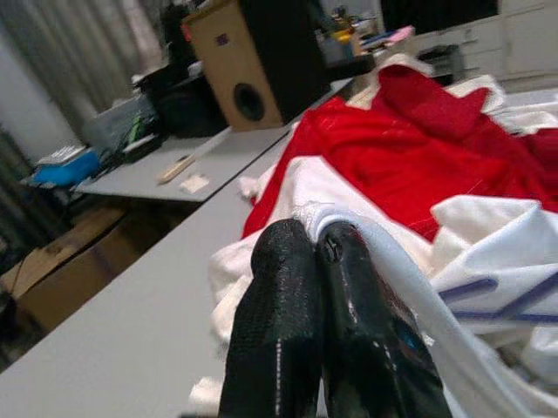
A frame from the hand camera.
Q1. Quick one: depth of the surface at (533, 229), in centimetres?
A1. 21.0

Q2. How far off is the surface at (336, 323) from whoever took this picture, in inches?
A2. 2.4

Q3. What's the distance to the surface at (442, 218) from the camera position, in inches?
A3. 10.3

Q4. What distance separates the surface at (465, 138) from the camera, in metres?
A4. 0.358

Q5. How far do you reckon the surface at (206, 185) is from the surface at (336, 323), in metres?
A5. 0.782

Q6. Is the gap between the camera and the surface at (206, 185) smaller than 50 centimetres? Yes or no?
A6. no

